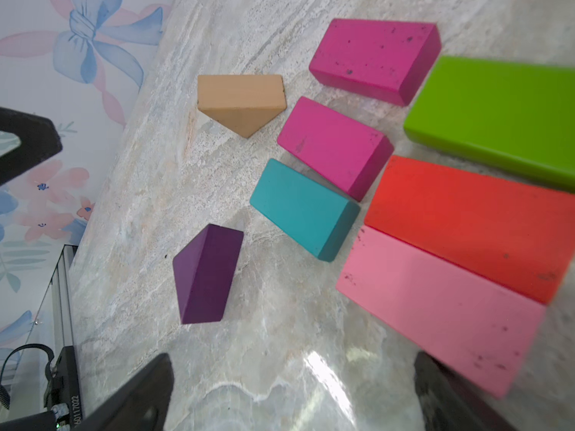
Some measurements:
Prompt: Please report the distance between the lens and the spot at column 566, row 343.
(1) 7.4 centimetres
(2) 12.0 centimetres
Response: (1) 7.4 centimetres

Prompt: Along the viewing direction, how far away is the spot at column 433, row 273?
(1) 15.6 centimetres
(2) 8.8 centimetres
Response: (2) 8.8 centimetres

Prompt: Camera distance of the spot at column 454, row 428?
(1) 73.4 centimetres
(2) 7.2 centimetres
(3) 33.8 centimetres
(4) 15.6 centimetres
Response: (2) 7.2 centimetres

